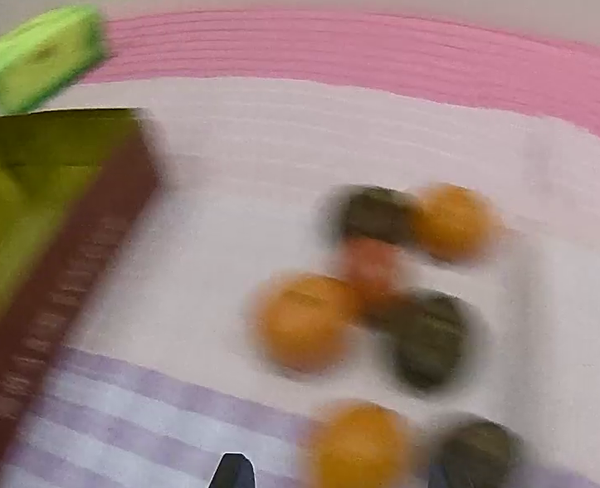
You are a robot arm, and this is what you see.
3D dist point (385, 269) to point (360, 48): 26.0 cm
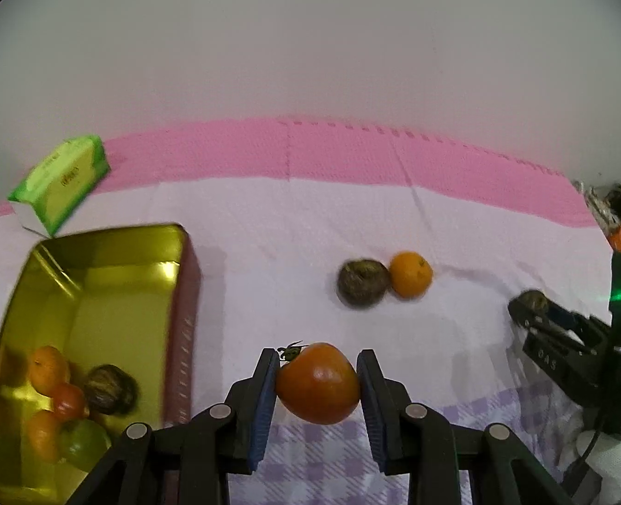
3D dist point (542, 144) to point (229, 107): 57.6 cm
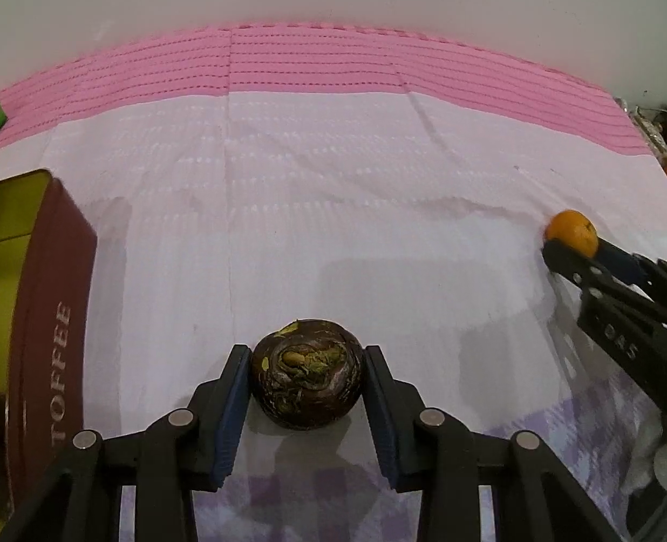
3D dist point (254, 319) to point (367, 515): 9.8 cm
